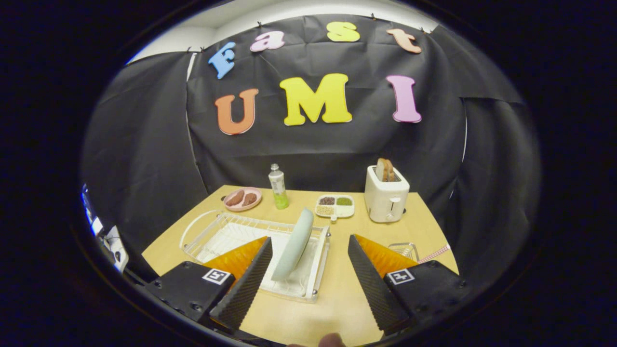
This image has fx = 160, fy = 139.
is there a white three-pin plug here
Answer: no
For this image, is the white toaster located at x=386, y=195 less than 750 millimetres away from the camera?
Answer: yes
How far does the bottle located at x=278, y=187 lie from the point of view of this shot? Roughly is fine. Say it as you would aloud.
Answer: six hundred sixteen millimetres
